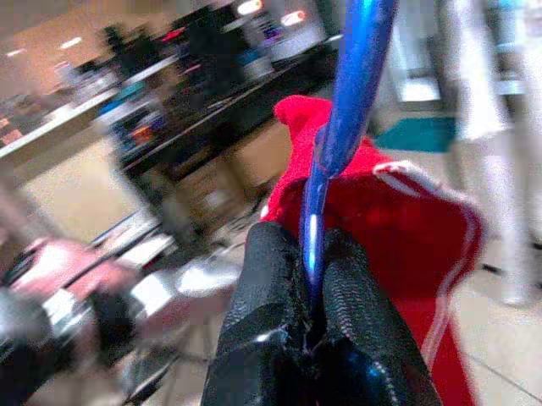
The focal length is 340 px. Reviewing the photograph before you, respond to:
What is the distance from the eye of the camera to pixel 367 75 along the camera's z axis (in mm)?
60

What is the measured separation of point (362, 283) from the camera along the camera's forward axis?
6.7 cm

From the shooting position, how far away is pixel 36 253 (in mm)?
1079

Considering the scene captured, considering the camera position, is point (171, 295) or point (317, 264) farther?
point (171, 295)

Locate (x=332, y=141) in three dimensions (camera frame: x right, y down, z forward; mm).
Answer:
(12, -11, 67)

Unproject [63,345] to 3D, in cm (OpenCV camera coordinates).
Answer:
(-16.5, 11.8, 27.4)

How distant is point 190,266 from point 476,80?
2.909 feet

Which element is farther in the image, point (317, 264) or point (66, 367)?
point (66, 367)

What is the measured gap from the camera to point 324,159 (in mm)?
71

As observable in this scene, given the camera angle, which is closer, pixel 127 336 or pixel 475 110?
pixel 127 336

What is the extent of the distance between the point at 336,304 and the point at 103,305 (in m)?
0.304

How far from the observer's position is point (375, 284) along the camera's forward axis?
70 mm

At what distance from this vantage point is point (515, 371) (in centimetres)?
87.3

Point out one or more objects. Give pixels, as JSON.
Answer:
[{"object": "blue hanger", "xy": [338, 127]}]

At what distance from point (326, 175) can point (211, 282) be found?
31.1 centimetres

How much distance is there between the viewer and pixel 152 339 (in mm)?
334

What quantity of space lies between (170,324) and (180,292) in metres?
0.033

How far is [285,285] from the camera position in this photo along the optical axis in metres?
0.066
